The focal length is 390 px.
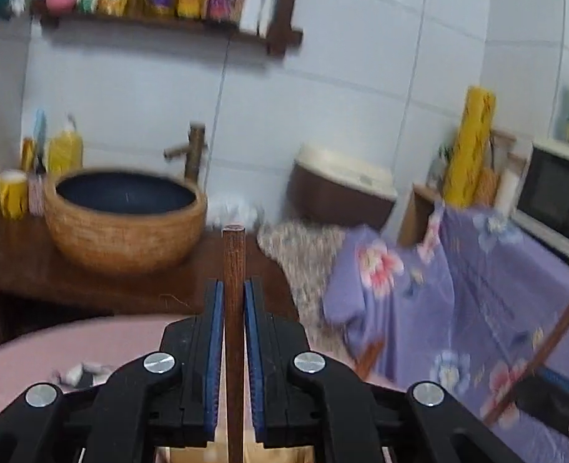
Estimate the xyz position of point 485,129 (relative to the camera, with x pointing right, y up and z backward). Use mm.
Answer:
(604, 279, -994)

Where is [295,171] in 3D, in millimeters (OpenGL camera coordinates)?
(31, 161, -1020)

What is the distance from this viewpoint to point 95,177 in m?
0.89

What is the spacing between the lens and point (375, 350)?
31.9 cm

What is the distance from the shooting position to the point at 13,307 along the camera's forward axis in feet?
2.36

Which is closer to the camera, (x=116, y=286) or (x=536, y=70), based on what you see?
(x=116, y=286)

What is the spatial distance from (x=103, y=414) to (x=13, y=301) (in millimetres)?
886

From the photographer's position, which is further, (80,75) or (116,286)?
(80,75)

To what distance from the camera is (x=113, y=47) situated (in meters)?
0.89

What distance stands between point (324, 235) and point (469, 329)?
1.515 ft

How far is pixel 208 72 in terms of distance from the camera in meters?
0.98

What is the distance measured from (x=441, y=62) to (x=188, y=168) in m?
0.89

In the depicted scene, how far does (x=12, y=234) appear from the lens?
0.76 metres

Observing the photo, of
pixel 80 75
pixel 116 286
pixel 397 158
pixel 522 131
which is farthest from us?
pixel 397 158

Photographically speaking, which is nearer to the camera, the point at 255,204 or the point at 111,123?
the point at 111,123

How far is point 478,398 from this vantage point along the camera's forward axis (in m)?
0.77

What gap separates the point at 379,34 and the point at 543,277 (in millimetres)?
824

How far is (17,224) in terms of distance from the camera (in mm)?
802

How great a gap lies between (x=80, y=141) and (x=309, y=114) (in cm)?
67.2

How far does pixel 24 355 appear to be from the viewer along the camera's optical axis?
464 mm

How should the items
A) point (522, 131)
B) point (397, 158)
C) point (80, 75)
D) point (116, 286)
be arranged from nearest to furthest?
point (116, 286) < point (80, 75) < point (522, 131) < point (397, 158)

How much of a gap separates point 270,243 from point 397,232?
538mm

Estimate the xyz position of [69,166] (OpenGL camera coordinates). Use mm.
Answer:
(-592, 170, -926)
